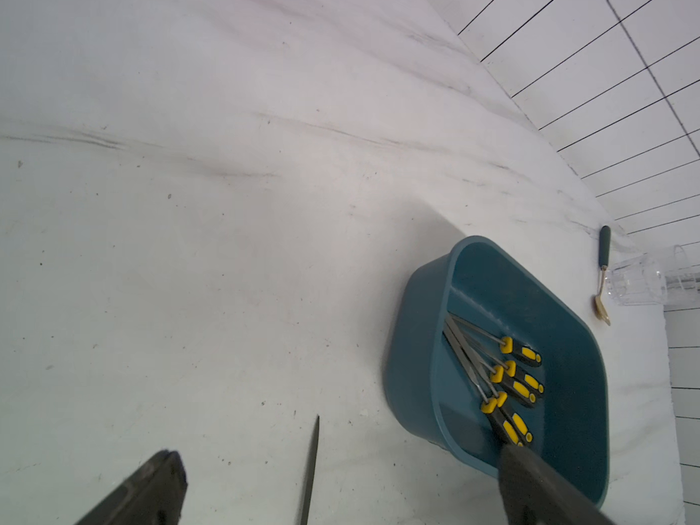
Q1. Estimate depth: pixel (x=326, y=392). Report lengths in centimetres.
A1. I'd estimate 24.7 centimetres.

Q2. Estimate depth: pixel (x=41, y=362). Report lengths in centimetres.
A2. I'd estimate 15.7 centimetres.

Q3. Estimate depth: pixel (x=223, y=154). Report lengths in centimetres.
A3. I'd estimate 23.9 centimetres.

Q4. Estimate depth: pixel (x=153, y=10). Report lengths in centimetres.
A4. I'd estimate 23.1 centimetres.

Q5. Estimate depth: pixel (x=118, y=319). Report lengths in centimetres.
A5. I'd estimate 18.0 centimetres.

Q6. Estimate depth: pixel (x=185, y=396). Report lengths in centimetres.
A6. I'd estimate 19.2 centimetres.

